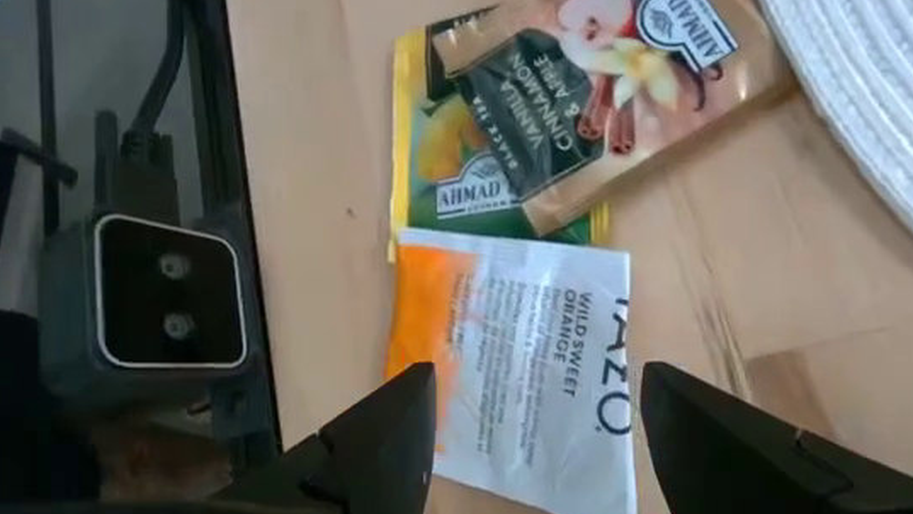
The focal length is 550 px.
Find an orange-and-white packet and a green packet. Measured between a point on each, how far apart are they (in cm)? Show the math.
Orange-and-white packet: pixel (521, 387), depth ≈ 14.4 cm
Green packet: pixel (487, 160), depth ≈ 15.2 cm
Difference in the image plane ≈ 6.2 cm
Depth difference = 15.2 - 14.4 = 0.8 cm
Straight-line distance = √(difference in the image plane² + depth difference²) = √(6.2² + 0.8²) = 6.3 cm
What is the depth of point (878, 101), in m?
0.122
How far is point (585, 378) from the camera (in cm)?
13.8
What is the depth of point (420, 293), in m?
0.159
